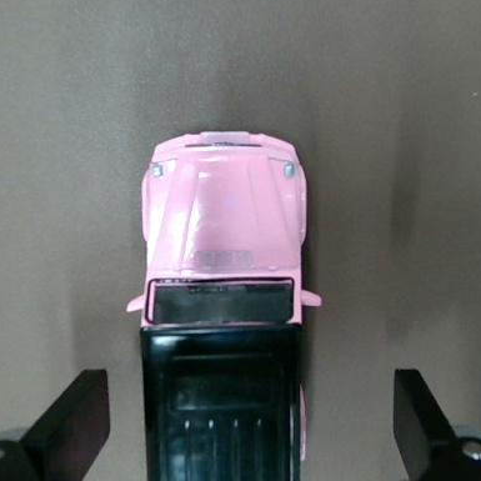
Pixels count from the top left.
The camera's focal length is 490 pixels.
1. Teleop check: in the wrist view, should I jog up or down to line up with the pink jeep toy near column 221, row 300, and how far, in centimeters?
4 centimeters up.
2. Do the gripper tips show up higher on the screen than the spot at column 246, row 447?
Yes.
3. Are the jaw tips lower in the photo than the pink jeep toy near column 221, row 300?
Yes.
